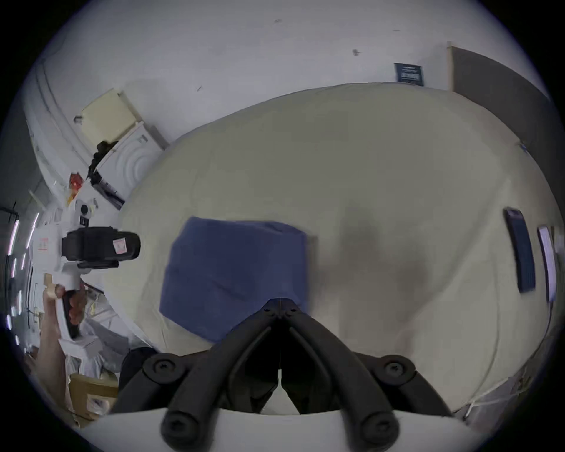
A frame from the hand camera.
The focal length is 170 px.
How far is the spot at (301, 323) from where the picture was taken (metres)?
0.071 meters
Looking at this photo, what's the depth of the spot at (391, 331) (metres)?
0.131 meters
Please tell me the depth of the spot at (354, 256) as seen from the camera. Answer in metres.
0.191 meters
